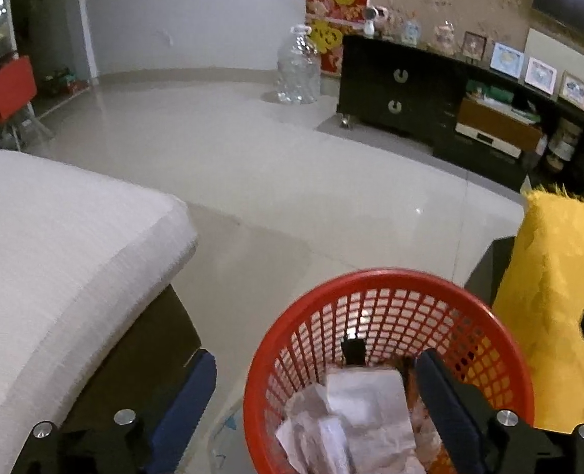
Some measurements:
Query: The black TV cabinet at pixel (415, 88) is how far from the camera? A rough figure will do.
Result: ~103 cm
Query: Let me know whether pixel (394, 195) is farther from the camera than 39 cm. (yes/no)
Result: yes
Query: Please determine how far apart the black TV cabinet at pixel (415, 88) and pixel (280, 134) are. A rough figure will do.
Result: ~58 cm
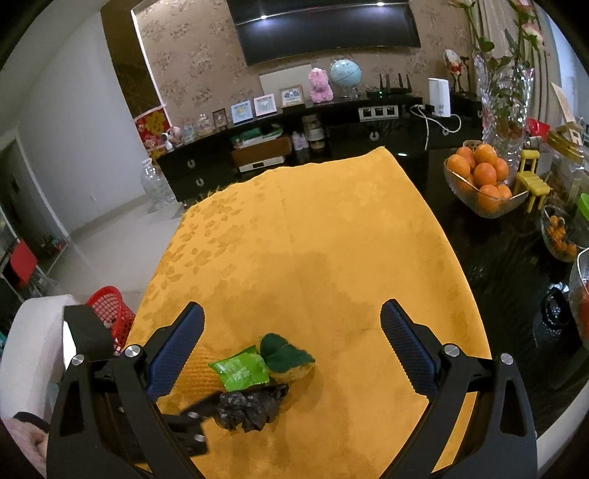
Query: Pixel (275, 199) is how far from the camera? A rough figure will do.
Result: ~46 cm
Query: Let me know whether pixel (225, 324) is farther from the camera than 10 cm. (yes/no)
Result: yes
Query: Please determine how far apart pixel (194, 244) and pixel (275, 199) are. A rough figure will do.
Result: ~19 cm
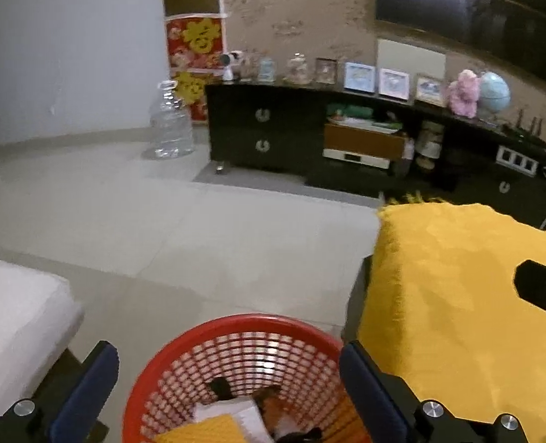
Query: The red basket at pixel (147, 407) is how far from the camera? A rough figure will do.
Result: ~20 cm
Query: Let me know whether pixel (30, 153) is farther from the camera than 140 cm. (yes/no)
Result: yes
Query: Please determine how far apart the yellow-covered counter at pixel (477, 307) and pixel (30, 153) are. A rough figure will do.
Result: ~277 cm
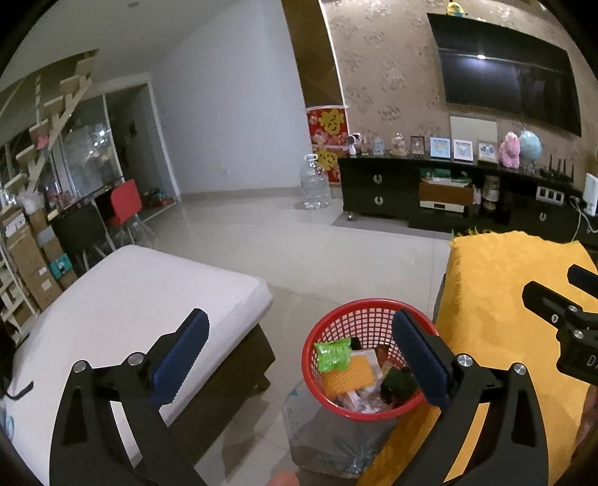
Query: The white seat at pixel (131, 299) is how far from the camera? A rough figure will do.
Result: ~44 cm
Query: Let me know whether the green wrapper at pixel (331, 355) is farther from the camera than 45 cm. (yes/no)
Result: no
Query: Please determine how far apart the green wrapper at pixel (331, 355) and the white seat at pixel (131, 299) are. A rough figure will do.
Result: ~47 cm
